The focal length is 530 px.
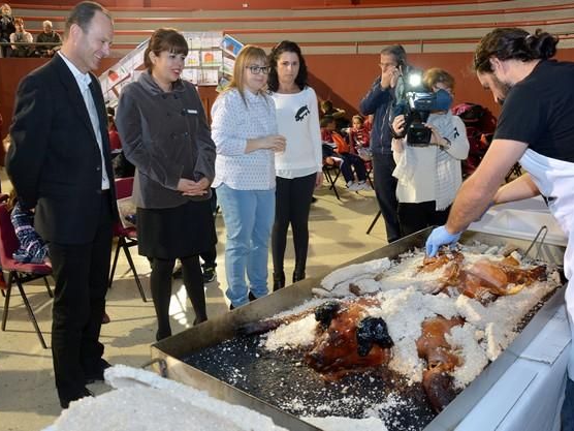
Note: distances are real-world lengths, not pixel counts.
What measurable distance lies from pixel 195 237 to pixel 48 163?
0.84 m

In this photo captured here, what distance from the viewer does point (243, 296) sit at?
3.17 m

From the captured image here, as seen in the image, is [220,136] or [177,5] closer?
[220,136]

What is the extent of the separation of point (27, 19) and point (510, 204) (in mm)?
13638

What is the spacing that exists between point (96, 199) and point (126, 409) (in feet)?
5.44

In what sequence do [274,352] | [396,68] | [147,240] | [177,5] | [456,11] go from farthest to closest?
1. [177,5]
2. [456,11]
3. [396,68]
4. [147,240]
5. [274,352]

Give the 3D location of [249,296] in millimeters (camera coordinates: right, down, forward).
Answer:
(-248, 530, 3453)

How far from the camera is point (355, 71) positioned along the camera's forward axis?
11595 millimetres

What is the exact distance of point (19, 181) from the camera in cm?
218

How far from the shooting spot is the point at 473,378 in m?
1.59

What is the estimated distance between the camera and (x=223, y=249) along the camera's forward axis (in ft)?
16.5

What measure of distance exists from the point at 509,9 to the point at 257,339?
1298cm

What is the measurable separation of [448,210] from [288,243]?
196cm

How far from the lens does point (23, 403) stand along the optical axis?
8.55 feet

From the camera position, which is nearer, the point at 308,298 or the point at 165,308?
the point at 308,298

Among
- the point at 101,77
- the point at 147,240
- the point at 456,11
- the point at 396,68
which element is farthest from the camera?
the point at 456,11

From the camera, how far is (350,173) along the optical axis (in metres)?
7.34

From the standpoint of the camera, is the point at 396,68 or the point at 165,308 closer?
the point at 165,308

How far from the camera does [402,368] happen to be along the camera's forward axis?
1.66m

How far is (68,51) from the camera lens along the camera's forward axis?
2.25 meters

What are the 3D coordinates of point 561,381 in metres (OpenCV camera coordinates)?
(0.88, 0.53, 1.72)

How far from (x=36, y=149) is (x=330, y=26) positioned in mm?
12673

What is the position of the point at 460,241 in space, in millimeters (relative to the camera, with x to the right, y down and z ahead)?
(940, 140, 2872)
